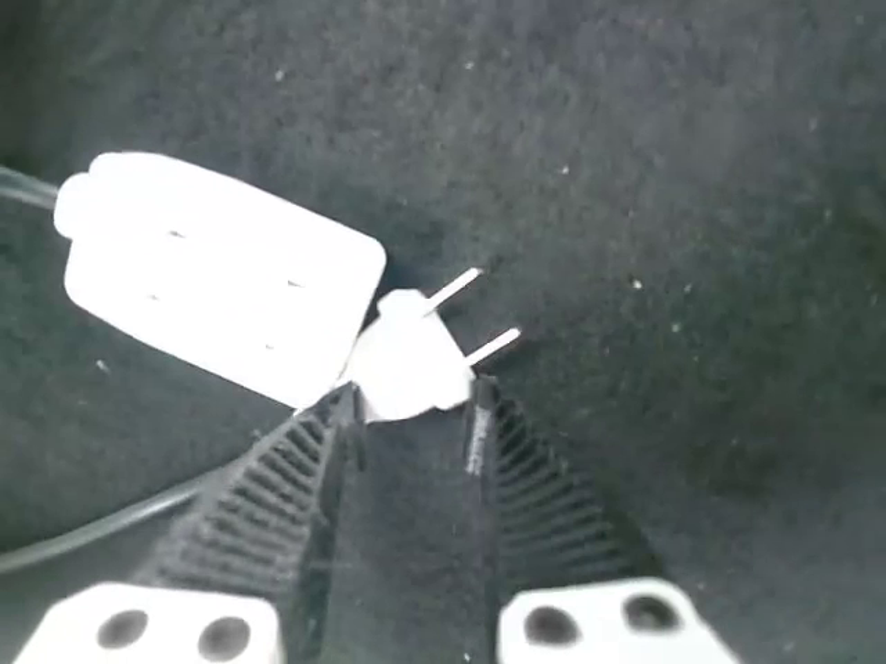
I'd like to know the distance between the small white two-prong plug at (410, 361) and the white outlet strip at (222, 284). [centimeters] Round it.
The distance is about 4 centimeters.
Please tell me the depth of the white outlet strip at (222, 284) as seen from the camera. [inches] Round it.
Roughly 4 inches.
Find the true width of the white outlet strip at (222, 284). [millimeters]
Maybe 34 millimeters.
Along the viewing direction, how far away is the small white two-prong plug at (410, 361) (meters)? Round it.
Close to 0.12 meters.
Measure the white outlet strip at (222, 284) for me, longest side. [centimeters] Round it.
Roughly 6 centimeters at its longest.
